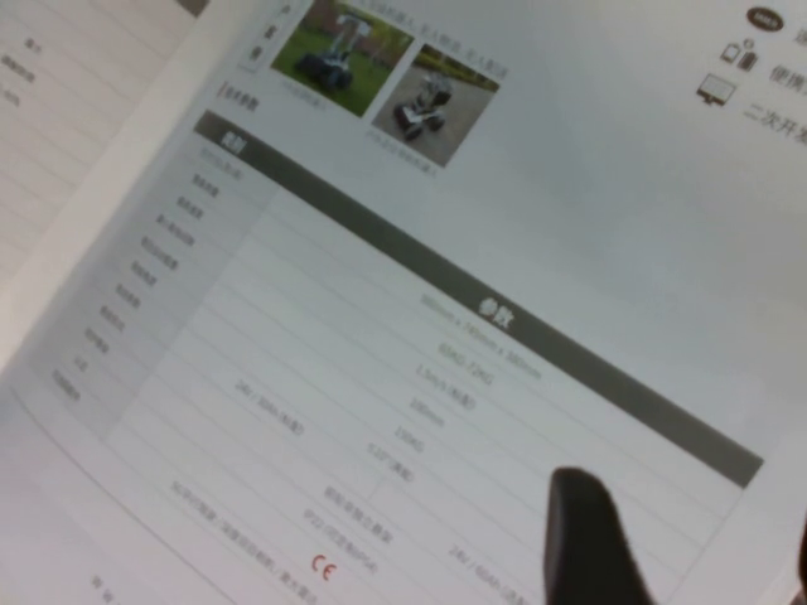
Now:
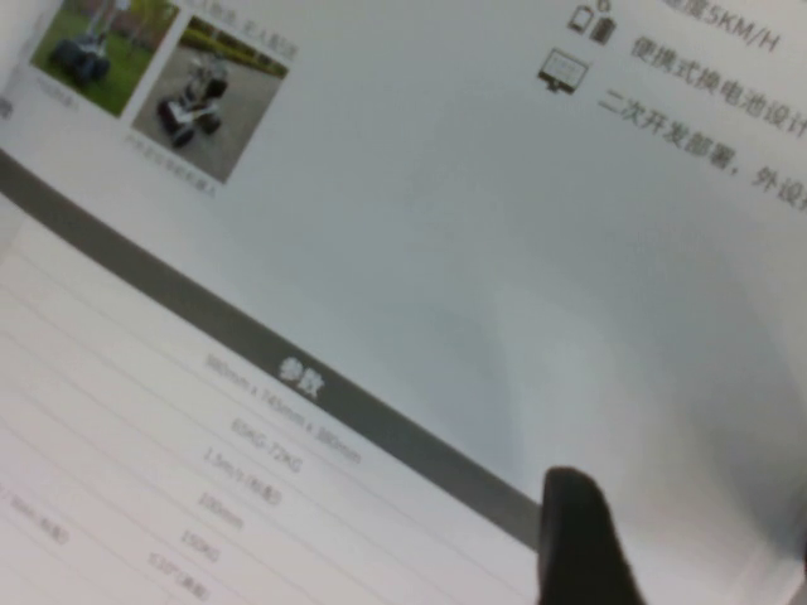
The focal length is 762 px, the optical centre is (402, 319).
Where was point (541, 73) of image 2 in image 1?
[699, 91]
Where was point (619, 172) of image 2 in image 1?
[760, 165]
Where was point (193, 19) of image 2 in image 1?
[425, 46]
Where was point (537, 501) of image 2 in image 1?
[686, 412]
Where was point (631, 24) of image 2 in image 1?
[769, 57]
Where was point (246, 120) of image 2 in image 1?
[461, 121]
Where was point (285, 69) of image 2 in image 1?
[497, 85]
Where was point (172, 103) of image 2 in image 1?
[405, 108]
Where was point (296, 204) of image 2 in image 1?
[498, 183]
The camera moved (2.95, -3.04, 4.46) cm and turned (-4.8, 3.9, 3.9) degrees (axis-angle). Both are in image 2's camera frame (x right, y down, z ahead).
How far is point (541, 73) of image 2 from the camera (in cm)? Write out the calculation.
Same point in image 1: (699, 91)
Lens distortion: small
With the camera's turn undone = (699, 91) rotated by (4.8, -3.9, -3.9) degrees = (630, 7)
Disparity in x = 630 - 541 = 89 px
Pixels from centre = 630 - 402 = 228 px
Depth = (focal length * move right - pixels from centre * move ahead) / disparity = (762 * 2.95 - 228 * 4.46) / 89 = (2247.9 - 1016.88) / 89 = 1231.02 / 89 = 13.8 cm
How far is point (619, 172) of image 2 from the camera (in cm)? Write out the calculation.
Same point in image 1: (760, 165)
Lens distortion: small
With the camera's turn undone = (760, 165) rotated by (4.8, -3.9, -3.9) degrees = (692, 80)
Disparity in y = 80 - 172 = -92 px
Pixels from centre = 80 - 319 = -239 px
Depth = (focal length * move down - pixels from centre * move ahead) / disparity = (762 * (-3.04) - (-239) * 4.46) / (-92) = (-2316.48 - (-1065.94)) / (-92) = -1250.54 / (-92) = 13.6 cm
